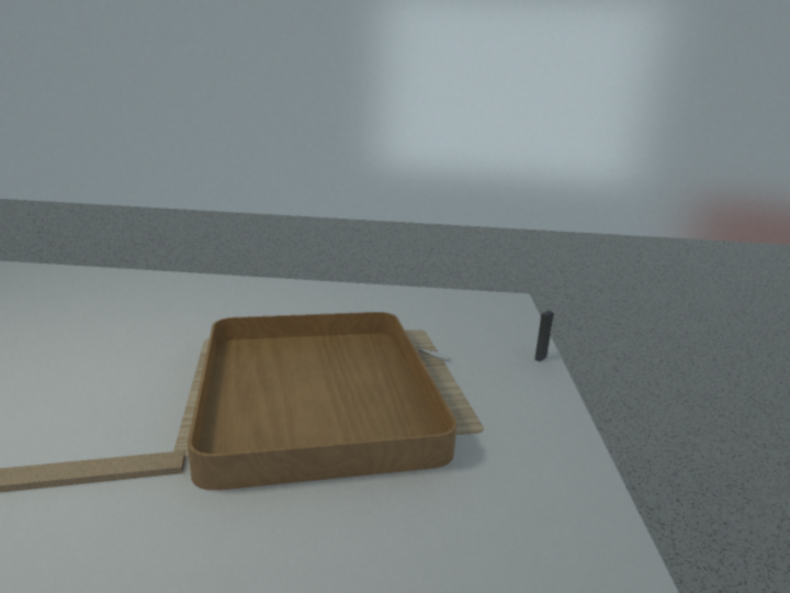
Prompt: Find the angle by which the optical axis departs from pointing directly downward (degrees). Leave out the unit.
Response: 70

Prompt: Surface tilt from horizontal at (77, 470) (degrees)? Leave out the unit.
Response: 0

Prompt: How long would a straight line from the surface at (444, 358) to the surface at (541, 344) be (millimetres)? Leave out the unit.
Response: 112

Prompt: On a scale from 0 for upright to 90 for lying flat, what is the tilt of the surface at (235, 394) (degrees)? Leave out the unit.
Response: 90

